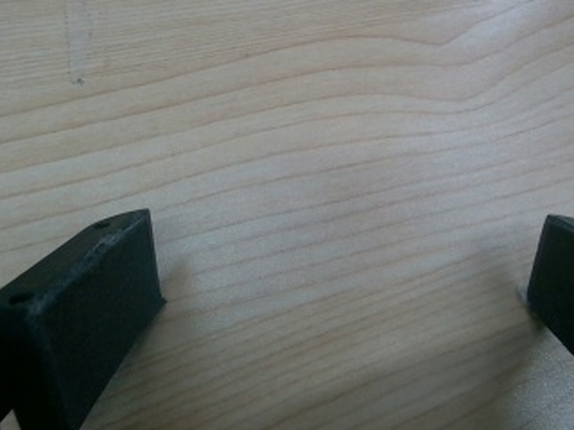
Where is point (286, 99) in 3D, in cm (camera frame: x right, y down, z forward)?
(0.0, -3.6, 12.1)

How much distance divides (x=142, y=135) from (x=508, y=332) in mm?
113

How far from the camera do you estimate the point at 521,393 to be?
86 millimetres

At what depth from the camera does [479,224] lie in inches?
4.04

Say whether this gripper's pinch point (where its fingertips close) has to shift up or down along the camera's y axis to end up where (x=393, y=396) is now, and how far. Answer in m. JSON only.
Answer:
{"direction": "down", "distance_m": 0.035}

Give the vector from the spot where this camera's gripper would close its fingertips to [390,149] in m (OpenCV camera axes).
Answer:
(0.014, -0.026, 0.001)

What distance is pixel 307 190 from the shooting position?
108 millimetres

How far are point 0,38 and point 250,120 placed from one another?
9.3cm

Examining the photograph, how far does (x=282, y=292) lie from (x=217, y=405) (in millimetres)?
29

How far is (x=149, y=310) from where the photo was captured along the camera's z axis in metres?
0.089

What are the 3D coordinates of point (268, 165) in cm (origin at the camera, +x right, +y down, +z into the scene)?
(-0.5, -1.4, 11.2)

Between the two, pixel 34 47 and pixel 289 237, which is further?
pixel 34 47

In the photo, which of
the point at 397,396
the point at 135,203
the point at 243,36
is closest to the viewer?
the point at 397,396

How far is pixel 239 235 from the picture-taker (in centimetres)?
10.4

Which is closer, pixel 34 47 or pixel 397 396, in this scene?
pixel 397 396

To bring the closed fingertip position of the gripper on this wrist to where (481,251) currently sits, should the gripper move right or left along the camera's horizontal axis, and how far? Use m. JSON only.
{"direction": "right", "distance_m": 0.035}

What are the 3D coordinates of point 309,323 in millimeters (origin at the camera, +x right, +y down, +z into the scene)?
(6, 26, 94)

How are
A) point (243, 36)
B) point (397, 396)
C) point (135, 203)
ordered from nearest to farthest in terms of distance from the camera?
point (397, 396)
point (135, 203)
point (243, 36)

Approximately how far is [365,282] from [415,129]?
50 millimetres

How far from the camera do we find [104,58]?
0.428ft

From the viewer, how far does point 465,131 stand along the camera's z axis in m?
0.115

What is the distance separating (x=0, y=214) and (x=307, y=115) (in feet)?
0.294

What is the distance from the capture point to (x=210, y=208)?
10.7 cm

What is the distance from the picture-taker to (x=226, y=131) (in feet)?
0.384

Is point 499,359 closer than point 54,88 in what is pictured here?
Yes

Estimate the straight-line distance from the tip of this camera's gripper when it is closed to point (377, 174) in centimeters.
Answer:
2.1
